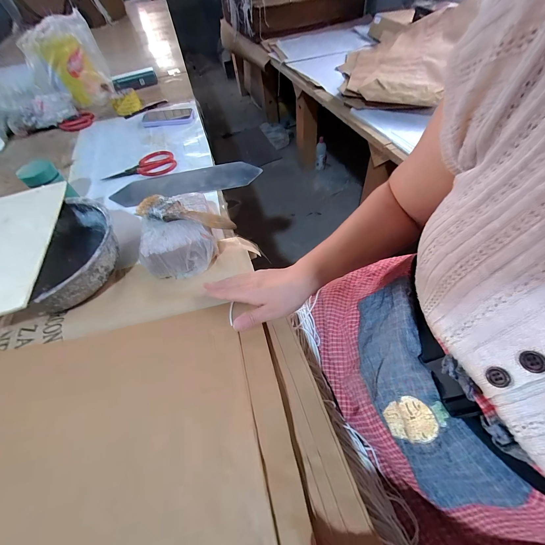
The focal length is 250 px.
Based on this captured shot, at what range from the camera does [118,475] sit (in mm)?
246

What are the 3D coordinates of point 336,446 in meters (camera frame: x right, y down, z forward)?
(0.072, 0.196, 0.282)

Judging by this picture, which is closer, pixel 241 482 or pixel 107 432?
pixel 241 482

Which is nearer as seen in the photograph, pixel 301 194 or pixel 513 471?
pixel 513 471

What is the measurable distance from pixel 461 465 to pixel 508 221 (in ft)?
0.70

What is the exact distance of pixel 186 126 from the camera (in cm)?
77.0

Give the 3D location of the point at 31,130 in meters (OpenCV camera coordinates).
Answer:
(-0.777, -0.456, 0.807)

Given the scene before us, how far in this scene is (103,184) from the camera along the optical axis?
617 millimetres

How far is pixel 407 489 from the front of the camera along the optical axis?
314 mm

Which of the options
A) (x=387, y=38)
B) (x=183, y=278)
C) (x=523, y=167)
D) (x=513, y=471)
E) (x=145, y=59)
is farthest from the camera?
(x=145, y=59)

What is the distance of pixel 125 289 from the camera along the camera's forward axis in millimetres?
417

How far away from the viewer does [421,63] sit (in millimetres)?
934

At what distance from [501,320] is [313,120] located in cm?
148.1

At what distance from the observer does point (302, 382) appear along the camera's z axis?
1.037 feet

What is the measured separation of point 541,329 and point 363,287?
265 mm

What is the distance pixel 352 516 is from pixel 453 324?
0.695 feet

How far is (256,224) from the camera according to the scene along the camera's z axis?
166.8 centimetres

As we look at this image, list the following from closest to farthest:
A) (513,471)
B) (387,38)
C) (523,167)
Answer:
(523,167) < (513,471) < (387,38)

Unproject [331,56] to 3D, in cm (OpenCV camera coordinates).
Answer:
(31.1, -114.6, 132.9)

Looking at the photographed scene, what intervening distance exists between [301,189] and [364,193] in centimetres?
66.7

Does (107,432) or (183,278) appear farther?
(183,278)

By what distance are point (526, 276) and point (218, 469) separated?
0.967ft

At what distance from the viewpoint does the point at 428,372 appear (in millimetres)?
249
